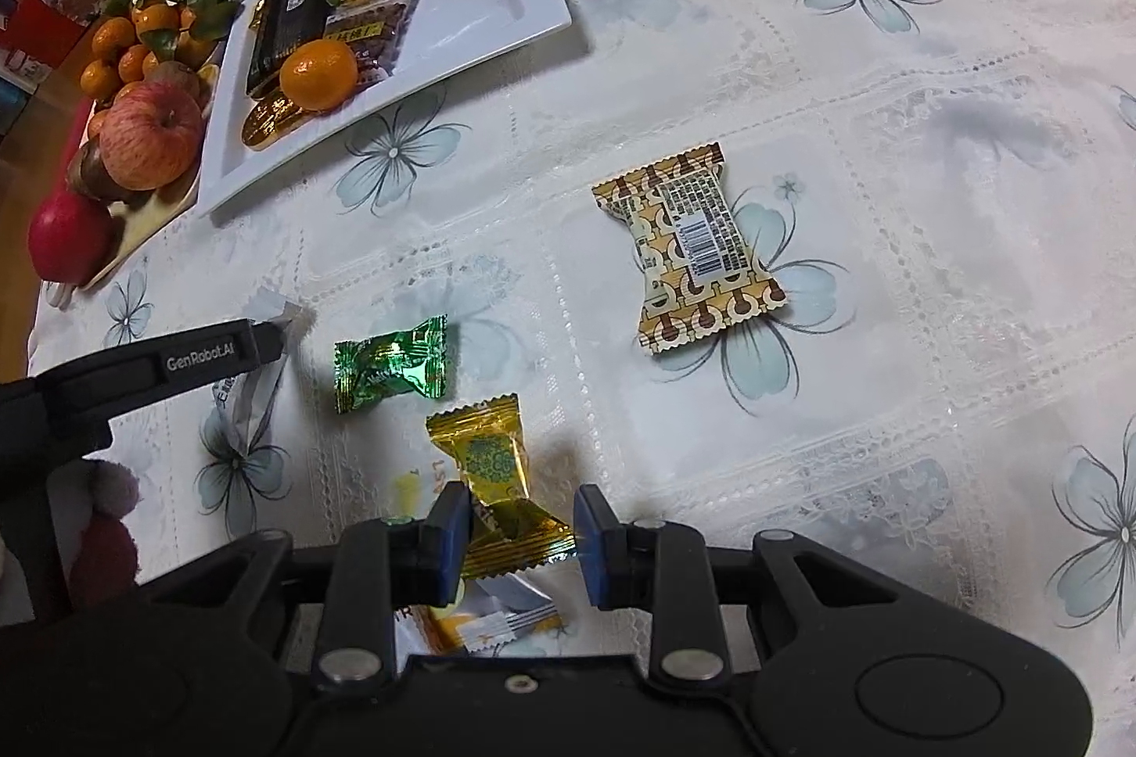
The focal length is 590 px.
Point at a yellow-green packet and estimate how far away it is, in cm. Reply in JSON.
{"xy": [516, 535], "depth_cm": 14.0}
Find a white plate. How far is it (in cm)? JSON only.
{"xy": [481, 9], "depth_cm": 28.1}
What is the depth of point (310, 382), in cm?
26.5
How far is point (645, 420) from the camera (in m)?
0.202
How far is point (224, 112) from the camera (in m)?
0.333
